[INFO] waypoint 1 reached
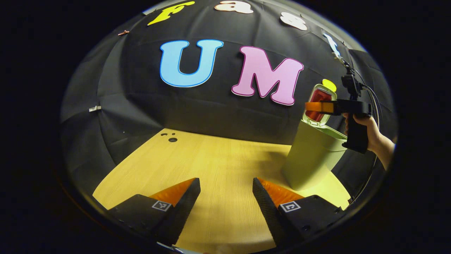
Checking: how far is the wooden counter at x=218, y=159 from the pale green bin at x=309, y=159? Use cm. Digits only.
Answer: 39.6
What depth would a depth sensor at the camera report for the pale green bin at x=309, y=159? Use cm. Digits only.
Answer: 29.8
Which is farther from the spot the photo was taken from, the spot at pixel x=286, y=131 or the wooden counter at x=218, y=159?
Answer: spot at pixel x=286, y=131
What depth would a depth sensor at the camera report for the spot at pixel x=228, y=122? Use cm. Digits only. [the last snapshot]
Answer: 65.1
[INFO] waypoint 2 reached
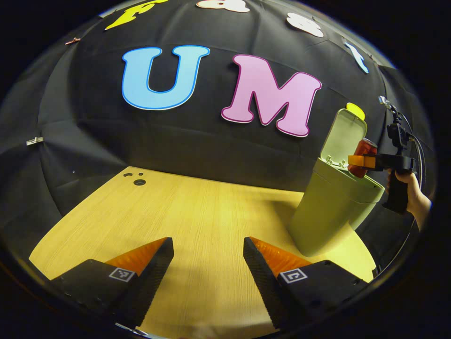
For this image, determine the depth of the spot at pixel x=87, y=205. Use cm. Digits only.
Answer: 33.7
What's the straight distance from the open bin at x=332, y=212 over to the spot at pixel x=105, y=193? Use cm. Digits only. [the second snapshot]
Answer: 73.1
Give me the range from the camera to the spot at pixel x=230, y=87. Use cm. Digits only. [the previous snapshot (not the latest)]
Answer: 53.8
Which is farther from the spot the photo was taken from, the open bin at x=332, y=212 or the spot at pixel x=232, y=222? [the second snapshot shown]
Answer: spot at pixel x=232, y=222
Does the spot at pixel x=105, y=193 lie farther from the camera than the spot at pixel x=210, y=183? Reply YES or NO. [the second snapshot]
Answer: NO
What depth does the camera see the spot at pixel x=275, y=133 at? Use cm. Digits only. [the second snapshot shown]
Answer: 55.5
